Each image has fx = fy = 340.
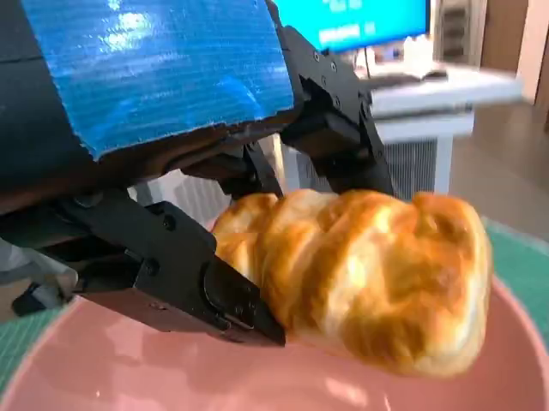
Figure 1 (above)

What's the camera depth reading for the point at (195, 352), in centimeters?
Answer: Approximately 20.1 cm.
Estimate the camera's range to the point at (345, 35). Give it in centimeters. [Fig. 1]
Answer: Approximately 103.2 cm.
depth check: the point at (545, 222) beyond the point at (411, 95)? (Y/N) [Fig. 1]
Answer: Y.
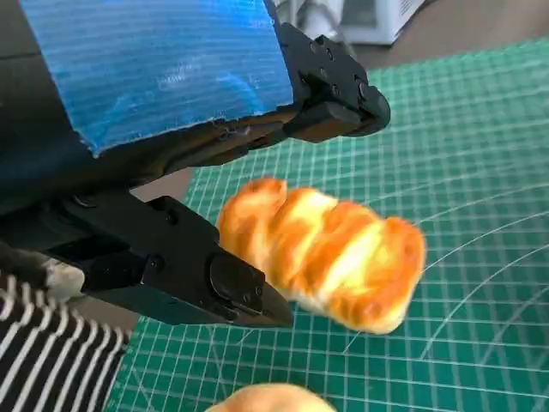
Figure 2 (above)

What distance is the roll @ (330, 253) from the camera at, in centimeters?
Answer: Approximately 15.9 cm.
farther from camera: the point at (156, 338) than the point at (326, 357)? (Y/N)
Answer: Y.
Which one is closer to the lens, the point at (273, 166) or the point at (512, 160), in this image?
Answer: The point at (512, 160).
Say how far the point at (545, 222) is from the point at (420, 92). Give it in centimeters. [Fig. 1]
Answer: Approximately 114.9 cm.
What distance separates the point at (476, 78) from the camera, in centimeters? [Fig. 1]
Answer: Approximately 95.9 cm.
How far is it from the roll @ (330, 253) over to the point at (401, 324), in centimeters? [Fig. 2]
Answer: Approximately 5.5 cm.
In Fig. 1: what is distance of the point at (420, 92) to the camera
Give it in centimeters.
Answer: Approximately 91.9 cm.
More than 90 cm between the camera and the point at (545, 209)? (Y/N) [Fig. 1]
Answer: Y.
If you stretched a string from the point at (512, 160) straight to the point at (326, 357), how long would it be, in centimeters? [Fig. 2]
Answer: Approximately 16.0 cm.
